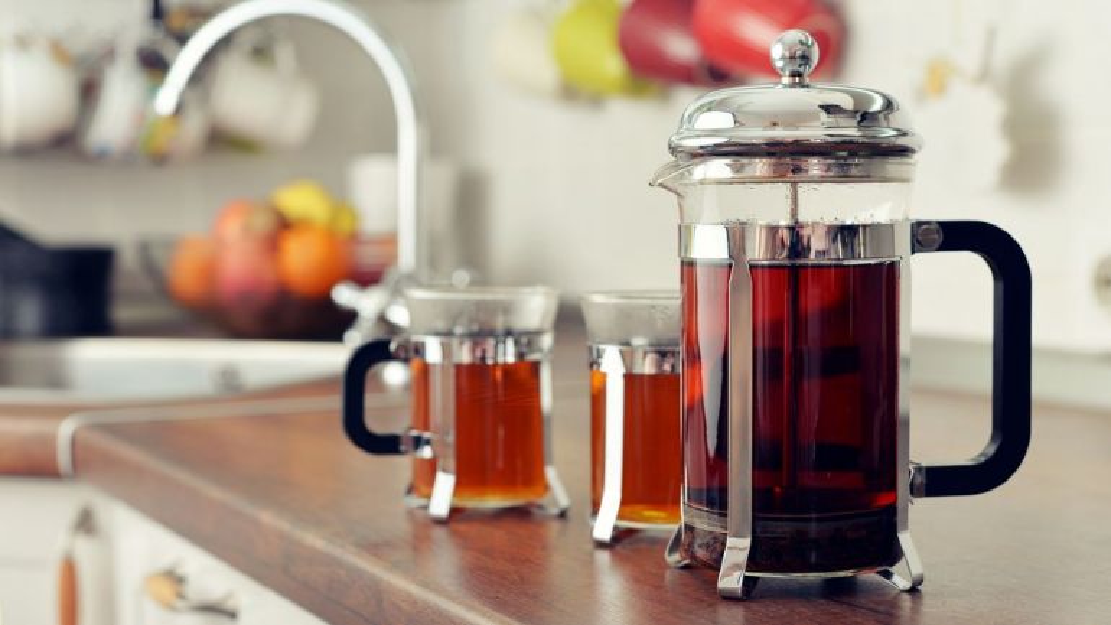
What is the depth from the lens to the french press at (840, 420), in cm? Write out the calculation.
Edges: (911, 222), (909, 591)
Actual span across the line of sight ~ 15.8 cm
Apparent span = sqrt((911 - 909)**2 + (591 - 222)**2) = 369 px
Focal length ~ 2570 px
Distance from the camera = focal length * actual span / apparent span = 2570 * 15.8 / 369 = 110.0 cm
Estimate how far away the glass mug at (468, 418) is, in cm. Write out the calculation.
Edges: (443, 288), (443, 520)
Actual span across the line of sight ~ 11.5 cm
Apparent span = 520 - 288 = 232 px
Distance from the camera = focal length * actual span / apparent span = 2570 * 11.5 / 232 = 127.4 cm
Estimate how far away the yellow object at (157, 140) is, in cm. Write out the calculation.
Edges: (159, 116), (159, 159)
Actual span across the line of sight ~ 4.4 cm
Apparent span = 159 - 116 = 43 px
Distance from the camera = focal length * actual span / apparent span = 2570 * 4.4 / 43 = 263.0 cm
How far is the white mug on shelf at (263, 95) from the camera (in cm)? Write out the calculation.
Edges: (206, 98), (320, 98)
Actual span across the line of sight ~ 12.0 cm
Apparent span = 320 - 206 = 114 px
Distance from the camera = focal length * actual span / apparent span = 2570 * 12.0 / 114 = 270.5 cm
